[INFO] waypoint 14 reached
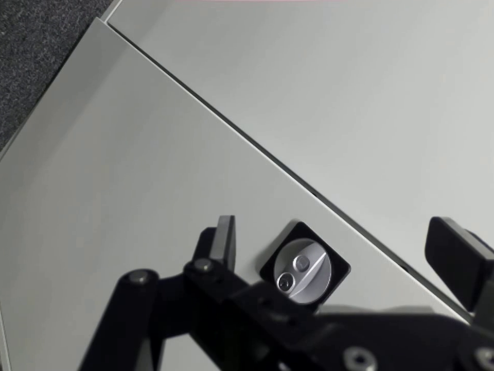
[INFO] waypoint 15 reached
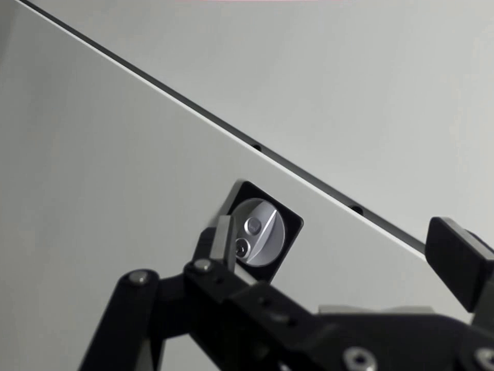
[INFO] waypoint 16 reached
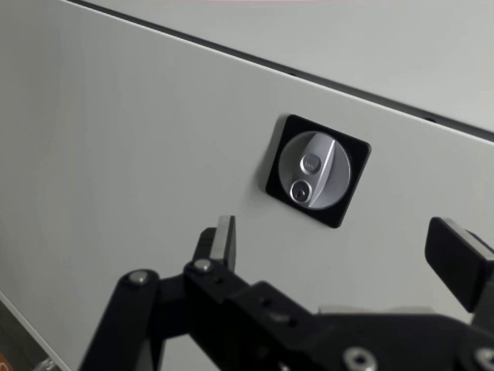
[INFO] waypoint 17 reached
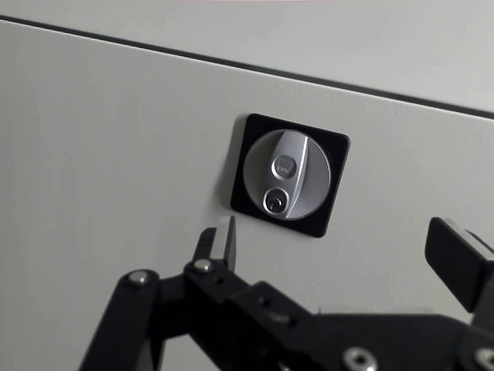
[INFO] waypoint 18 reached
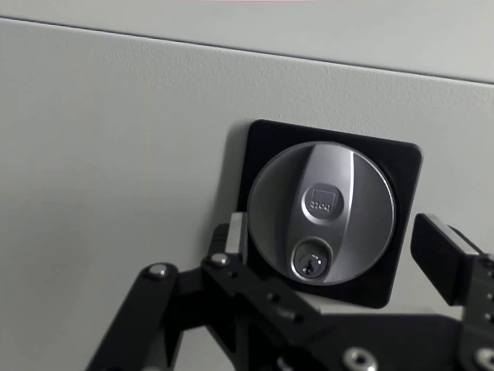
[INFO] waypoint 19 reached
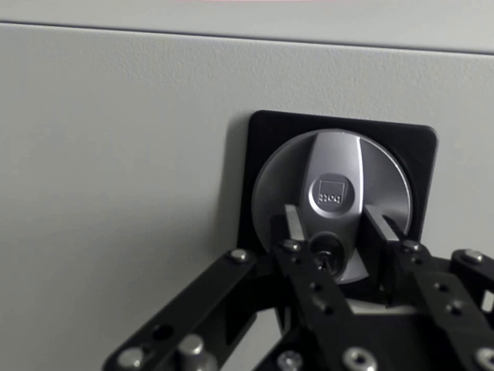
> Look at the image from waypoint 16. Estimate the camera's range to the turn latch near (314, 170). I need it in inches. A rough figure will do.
approx. 13 inches
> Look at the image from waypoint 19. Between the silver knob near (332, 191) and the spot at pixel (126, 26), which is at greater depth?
the spot at pixel (126, 26)
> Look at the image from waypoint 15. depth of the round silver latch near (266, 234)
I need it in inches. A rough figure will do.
approx. 15 inches
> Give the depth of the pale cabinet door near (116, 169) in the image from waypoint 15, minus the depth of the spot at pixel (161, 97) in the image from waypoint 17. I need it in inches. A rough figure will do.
8 inches
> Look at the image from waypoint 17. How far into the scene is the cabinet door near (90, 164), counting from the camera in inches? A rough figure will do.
approx. 14 inches
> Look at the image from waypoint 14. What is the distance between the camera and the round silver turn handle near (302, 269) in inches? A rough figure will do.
approx. 16 inches
